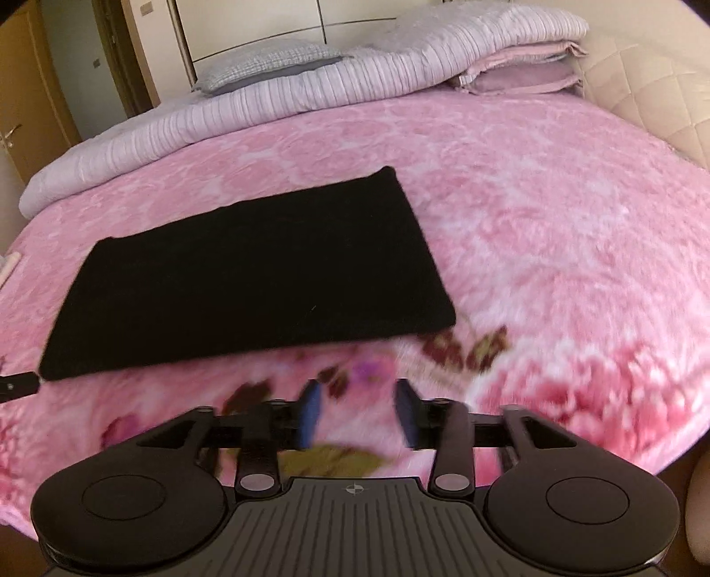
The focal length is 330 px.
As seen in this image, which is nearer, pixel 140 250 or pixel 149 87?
pixel 140 250

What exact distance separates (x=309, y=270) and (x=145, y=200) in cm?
51.6

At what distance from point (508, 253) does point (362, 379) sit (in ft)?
0.61

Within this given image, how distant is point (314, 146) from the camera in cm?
56.7

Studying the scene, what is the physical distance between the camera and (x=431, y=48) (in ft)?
2.05

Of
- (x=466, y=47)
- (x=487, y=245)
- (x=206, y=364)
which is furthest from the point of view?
(x=466, y=47)

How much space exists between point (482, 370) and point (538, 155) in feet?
1.42

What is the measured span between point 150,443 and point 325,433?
0.466ft

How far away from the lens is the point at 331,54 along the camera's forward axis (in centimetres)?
75.2

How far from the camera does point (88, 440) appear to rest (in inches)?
8.09

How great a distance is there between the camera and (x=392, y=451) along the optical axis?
18.5 centimetres

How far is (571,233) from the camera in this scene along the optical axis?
296 mm

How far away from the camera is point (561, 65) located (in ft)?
2.18

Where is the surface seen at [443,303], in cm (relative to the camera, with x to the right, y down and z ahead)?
(6.4, -0.3, 23.3)

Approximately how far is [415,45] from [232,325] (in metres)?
0.85

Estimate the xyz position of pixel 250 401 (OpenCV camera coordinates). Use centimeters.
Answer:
(-7.3, 6.6, 22.0)

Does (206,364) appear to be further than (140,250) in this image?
No

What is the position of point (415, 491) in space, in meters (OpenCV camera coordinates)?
(0.012, 0.035, 0.056)

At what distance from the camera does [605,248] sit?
0.27 metres

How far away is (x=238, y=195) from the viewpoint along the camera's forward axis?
481 mm

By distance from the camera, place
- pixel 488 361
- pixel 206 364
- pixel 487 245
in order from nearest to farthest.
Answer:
1. pixel 488 361
2. pixel 206 364
3. pixel 487 245

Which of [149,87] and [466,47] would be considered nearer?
[466,47]

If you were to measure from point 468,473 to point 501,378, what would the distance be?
6.32 inches
